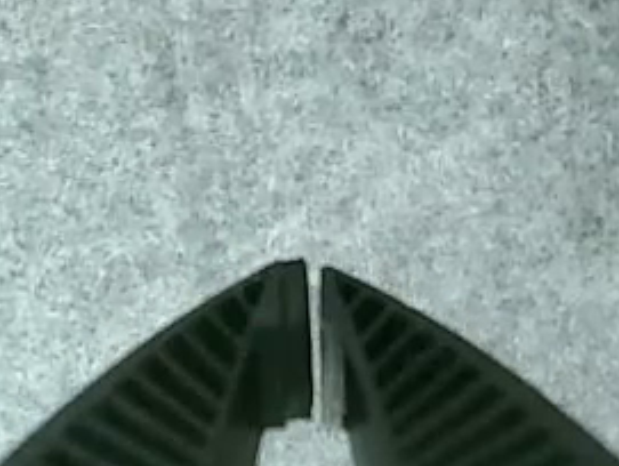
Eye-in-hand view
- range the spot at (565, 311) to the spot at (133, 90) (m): 0.109
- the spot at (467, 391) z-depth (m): 0.105
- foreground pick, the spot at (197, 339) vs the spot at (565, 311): spot at (197, 339)
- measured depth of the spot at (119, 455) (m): 0.098
